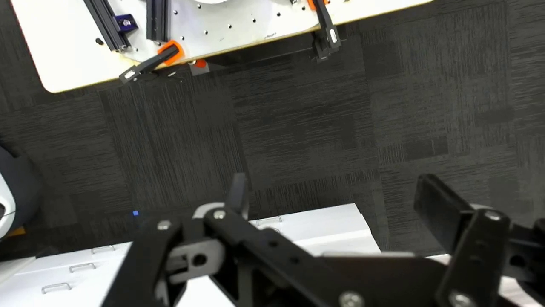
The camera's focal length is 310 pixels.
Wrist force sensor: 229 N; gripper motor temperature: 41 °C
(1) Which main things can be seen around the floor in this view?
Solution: A white table, black clamps, white drawers and a black gripper.
(2) At what distance from the camera does the clamped table seen at <68, 64> appear in m?
Solution: Around 0.54 meters.
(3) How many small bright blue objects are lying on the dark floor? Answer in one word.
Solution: One
(4) Roughly how far is point <183, 173> from the clamped table seen at <68, 64> in the actual scene in m?
Solution: I get 1.10 meters.
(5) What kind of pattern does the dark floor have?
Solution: It has a patchwork of carpet-like tiles with fine streaky lines.
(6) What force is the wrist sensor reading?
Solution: The wrist force sensor reads 229 N.
